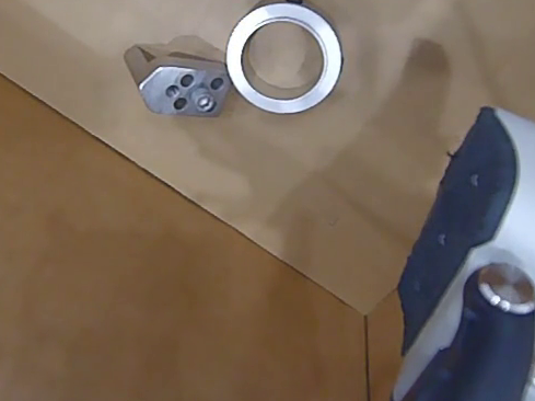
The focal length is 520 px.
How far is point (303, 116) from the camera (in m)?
0.251
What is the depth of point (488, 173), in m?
0.089
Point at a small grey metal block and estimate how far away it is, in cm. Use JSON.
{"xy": [175, 84], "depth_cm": 23.8}
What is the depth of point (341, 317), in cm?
27.7
